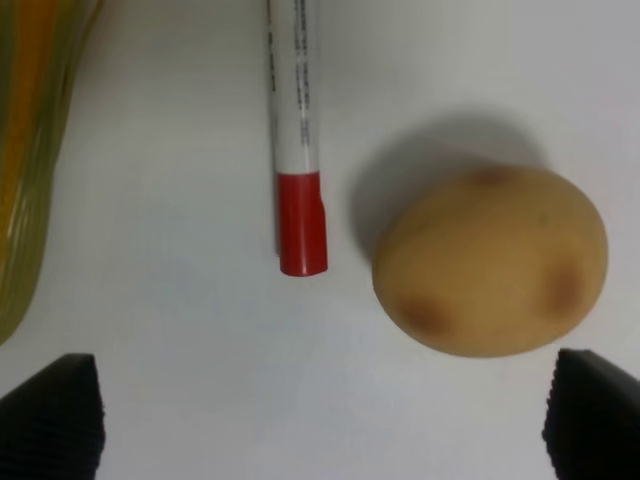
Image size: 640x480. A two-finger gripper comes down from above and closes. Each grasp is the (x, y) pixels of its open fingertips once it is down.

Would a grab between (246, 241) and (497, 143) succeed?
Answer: No

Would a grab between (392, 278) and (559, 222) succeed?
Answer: No

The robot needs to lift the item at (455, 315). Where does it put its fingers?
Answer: [[448, 355], [522, 136]]

